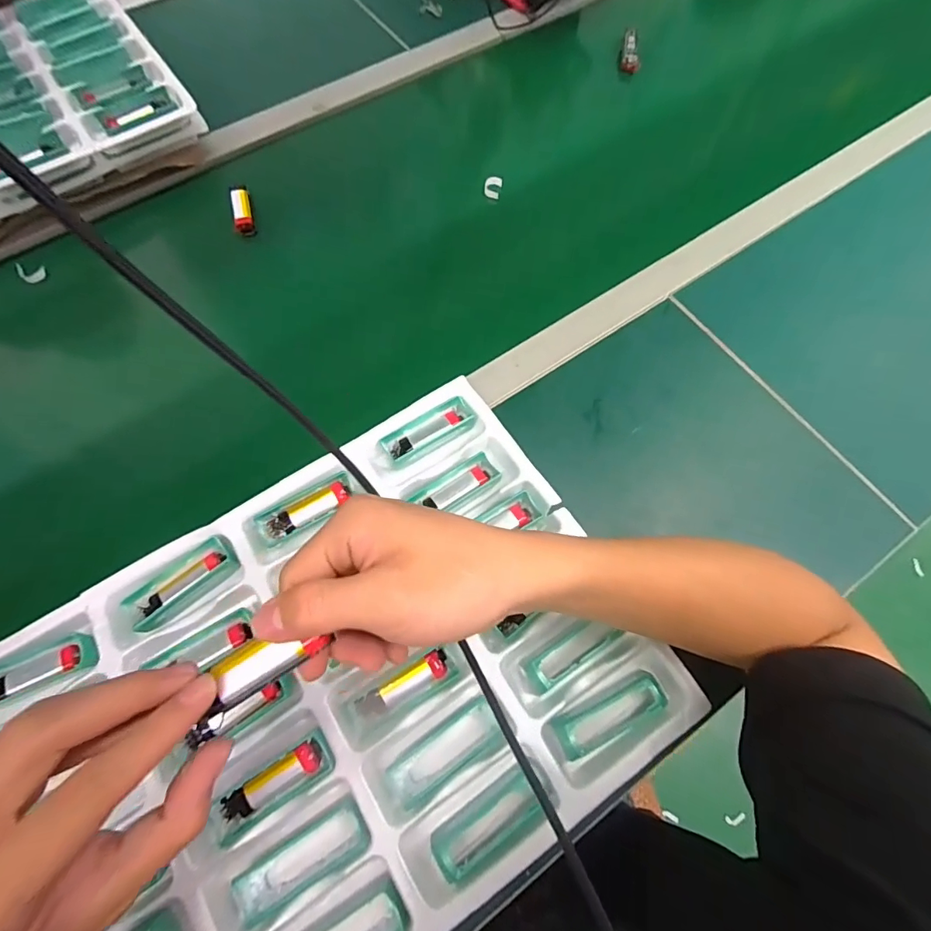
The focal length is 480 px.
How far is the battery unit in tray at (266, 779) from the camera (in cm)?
31.9
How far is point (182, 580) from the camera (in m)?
0.360
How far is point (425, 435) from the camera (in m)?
0.408
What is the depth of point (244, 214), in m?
0.512
